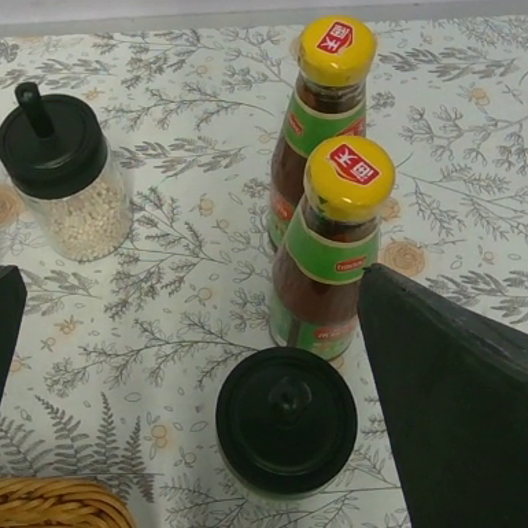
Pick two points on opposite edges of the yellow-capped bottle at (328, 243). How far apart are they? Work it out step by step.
Physical size ≈ 4.0 cm
Opposite edges: (287, 231), (377, 257)
Size in pixels = sqrt((377 - 287)^2 + (257 - 231)^2) = 94 px
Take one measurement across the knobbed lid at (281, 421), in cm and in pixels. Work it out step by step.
Physical size ≈ 6.1 cm
Opposite edges: (216, 421), (357, 421)
Size in pixels = 357 - 216 = 141 px
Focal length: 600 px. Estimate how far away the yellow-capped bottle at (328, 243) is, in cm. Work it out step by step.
Depth = focal length * physical size / size in pixels = 600 * 4.0 / 94 = 25.5 cm
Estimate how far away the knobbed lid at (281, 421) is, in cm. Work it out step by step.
Depth = focal length * physical size / size in pixels = 600 * 6.1 / 141 = 26.0 cm
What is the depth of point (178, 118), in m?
0.483
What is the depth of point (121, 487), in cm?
35.0
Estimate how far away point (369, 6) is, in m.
0.536
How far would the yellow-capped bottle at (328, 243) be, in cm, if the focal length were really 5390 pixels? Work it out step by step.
Depth = focal length * physical size / size in pixels = 5390 * 4.0 / 94 = 229.4 cm
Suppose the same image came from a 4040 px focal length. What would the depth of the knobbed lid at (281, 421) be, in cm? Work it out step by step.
Depth = focal length * physical size / size in pixels = 4040 * 6.1 / 141 = 174.8 cm
